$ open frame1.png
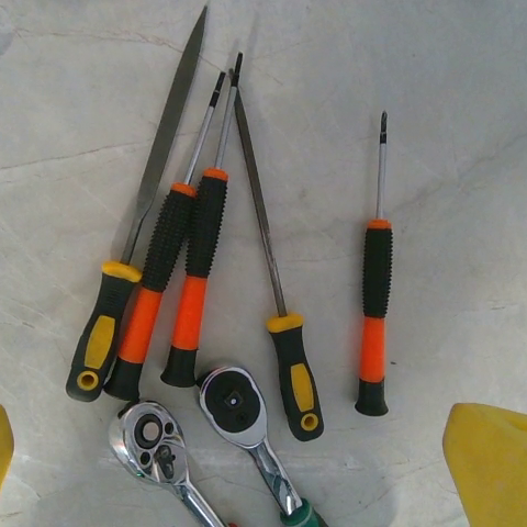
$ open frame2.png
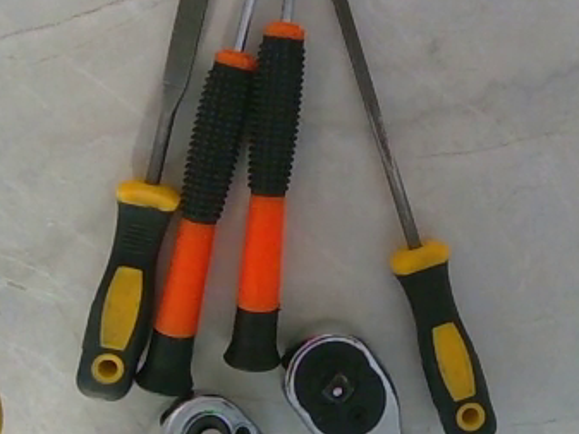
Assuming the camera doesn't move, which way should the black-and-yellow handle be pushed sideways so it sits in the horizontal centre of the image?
left
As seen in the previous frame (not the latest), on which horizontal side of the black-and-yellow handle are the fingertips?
right
